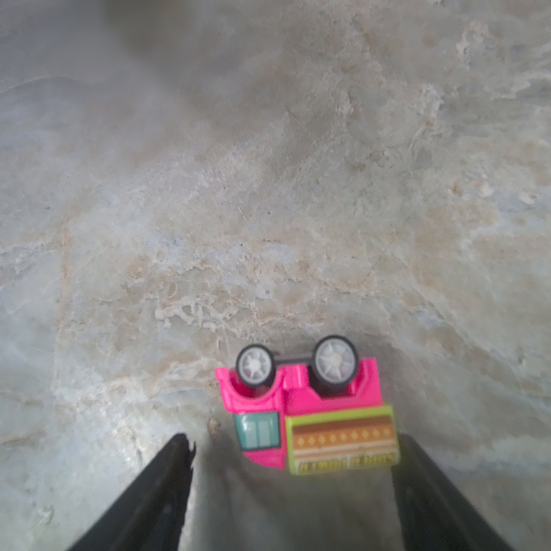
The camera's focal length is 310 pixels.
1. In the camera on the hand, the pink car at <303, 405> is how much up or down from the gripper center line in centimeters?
1.9 up
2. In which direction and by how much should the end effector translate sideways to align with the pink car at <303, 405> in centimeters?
0.5 to the right
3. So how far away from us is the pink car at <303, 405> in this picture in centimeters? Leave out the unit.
8.5
